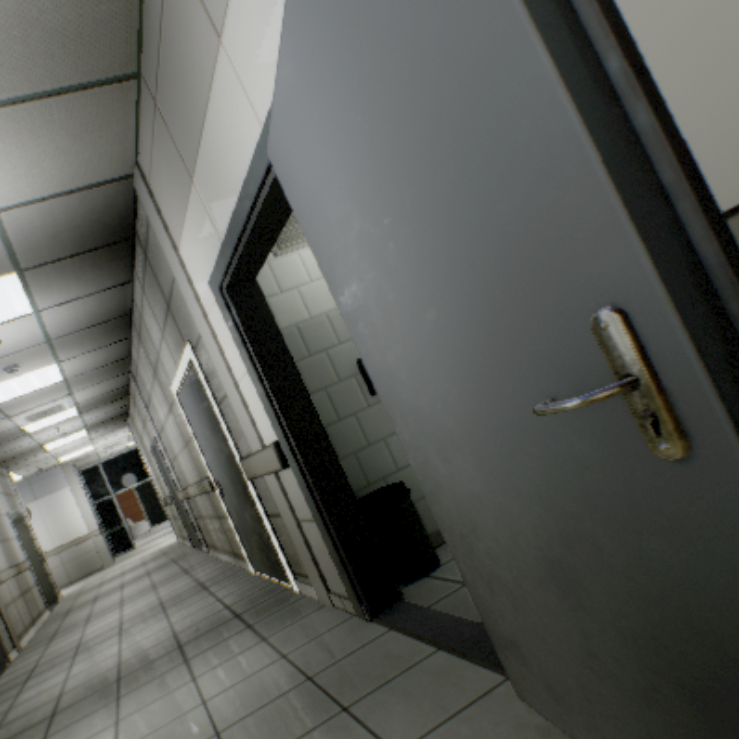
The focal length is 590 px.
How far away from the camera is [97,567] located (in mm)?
15928

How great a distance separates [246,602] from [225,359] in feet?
7.65

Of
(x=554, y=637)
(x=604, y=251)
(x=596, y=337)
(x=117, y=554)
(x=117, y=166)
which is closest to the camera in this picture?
(x=604, y=251)

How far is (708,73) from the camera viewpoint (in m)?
0.99

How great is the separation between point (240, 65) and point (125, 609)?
7.15 m

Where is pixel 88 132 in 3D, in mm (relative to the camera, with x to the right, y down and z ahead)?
(-1698, -1412, 3461)

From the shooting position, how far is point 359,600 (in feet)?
10.9

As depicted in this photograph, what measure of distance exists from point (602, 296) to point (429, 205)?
0.45m

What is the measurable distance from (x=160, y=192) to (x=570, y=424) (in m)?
3.47

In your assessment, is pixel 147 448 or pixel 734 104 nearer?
pixel 734 104

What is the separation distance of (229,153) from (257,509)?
3.07m

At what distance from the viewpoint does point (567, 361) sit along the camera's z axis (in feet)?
3.34

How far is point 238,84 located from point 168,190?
155 cm

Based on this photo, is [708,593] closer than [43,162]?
Yes

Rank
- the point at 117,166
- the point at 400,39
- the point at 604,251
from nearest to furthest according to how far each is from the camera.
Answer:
the point at 604,251 → the point at 400,39 → the point at 117,166

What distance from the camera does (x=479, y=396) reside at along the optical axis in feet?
4.43

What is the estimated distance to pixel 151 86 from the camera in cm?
320

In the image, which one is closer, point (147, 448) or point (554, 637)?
point (554, 637)

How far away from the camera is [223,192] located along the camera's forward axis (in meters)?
2.85

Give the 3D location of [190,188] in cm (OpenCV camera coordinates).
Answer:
(-101, -100, 327)

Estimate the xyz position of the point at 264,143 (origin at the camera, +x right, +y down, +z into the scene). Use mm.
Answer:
(-405, -835, 2241)

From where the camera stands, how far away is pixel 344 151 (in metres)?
1.48

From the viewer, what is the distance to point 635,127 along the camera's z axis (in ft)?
2.66
